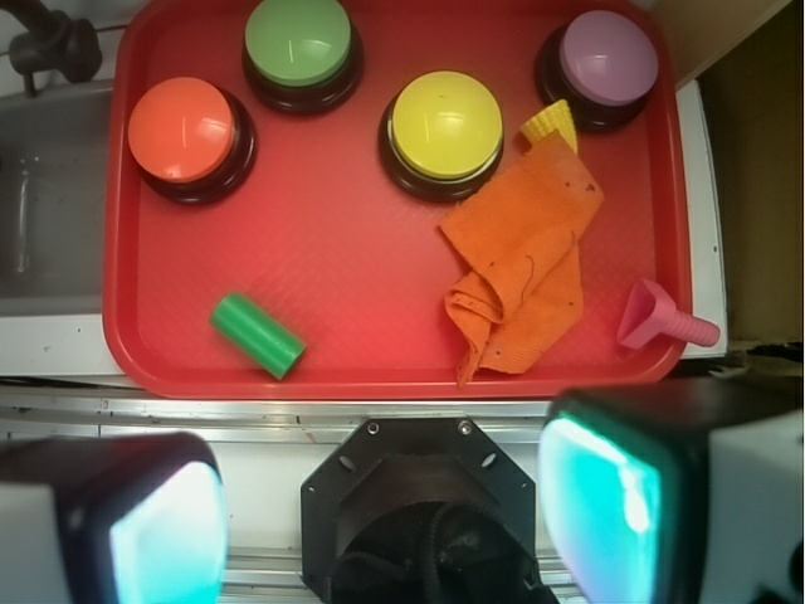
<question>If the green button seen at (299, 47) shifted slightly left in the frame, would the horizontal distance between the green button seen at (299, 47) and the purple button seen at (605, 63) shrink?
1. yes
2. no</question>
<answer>2</answer>
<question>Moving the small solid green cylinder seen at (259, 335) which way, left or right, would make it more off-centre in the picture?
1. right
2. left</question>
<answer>2</answer>
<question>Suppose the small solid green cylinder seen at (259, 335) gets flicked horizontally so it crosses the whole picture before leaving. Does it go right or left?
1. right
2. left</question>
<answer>1</answer>
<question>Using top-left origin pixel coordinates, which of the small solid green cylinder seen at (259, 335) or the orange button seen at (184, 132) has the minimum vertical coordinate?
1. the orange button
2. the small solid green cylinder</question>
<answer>1</answer>
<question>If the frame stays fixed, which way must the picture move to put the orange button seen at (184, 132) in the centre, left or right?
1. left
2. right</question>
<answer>2</answer>
